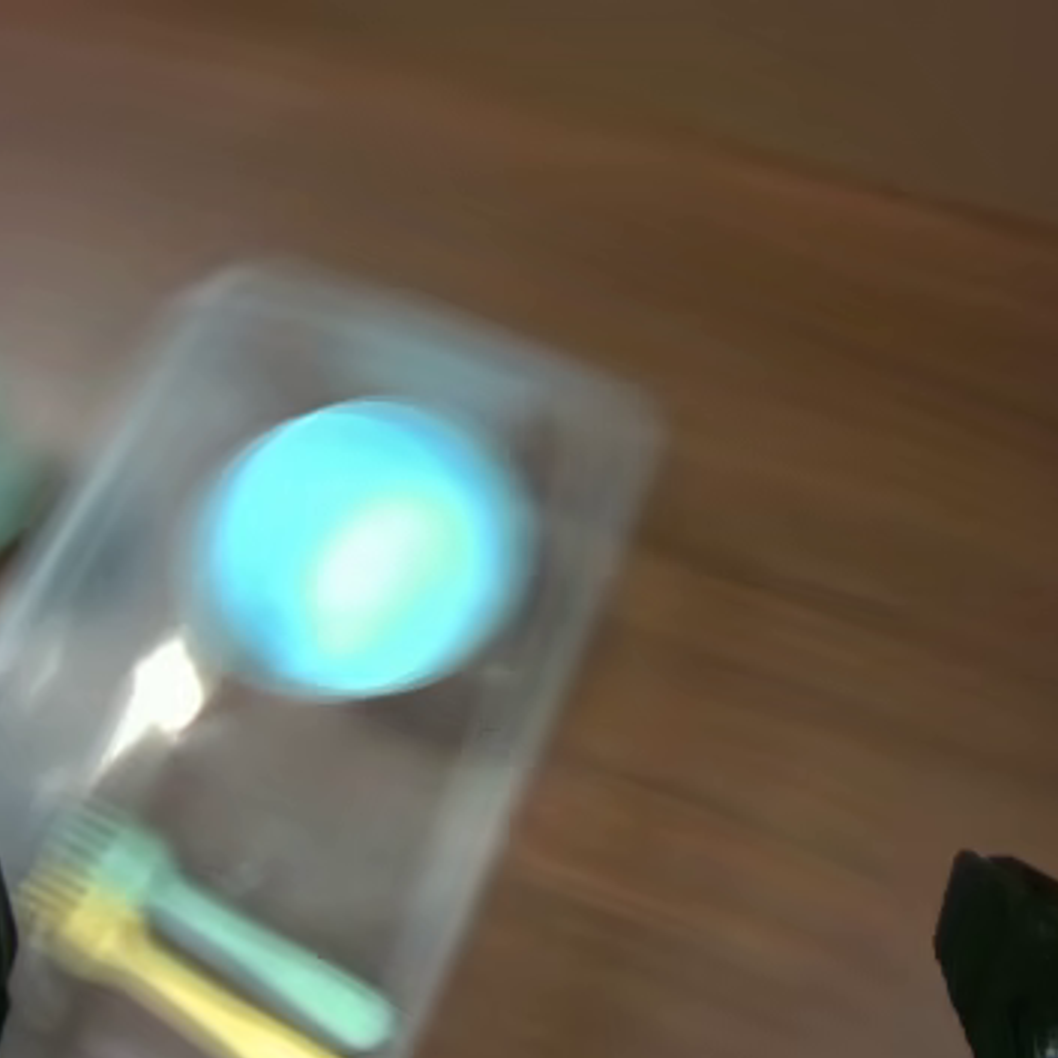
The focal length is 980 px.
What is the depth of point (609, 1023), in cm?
38.4
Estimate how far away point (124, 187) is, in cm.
52.1
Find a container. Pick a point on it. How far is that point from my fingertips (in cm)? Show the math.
Where the fingertips would meet: pixel (499, 892), depth ≈ 9.5 cm
Container: pixel (325, 807), depth ≈ 41.3 cm
Ahead = object depth - fingertip depth = 41.3 - 9.5 = 31.8 cm
Right of the fingertips ≈ -7.4 cm
Down from the fingertips ≈ 8.1 cm
Distance = √(ahead² + right² + down²) = √(31.8² + (-7.4)² + 8.1²) = 33.6 cm
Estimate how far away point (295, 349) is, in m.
0.417
